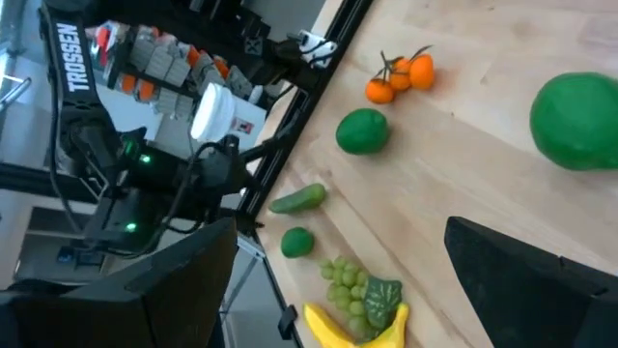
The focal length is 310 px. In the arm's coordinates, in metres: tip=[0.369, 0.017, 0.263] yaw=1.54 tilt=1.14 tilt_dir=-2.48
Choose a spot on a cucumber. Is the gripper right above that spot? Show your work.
Cucumber: pixel (305, 199)
Spot straight below the gripper: (590, 277)
Gap right in the picture ≈ -0.345 m
Gap up in the picture ≈ 0.153 m
Picture right, in the arm's axes = (cos(yaw), sin(yaw)) = (cos(1.54), sin(1.54)) = (0.031, 1.000)
Picture up, in the arm's axes = (-sin(yaw), cos(yaw)) = (-1.000, 0.031)
Move = gap right · picture right + gap up · picture up = -0.345 · (0.031, 1.000) + 0.153 · (-1.000, 0.031) = (-0.164, -0.340) m
New position = tip + move = (0.369, 0.017) + (-0.164, -0.340) = (0.205, -0.323) m
Distance to move = √((-0.164)² + (-0.340)²) = 0.377 m
Lined up (within 0.02 m)? 0.377 ≥ 0.02, so no
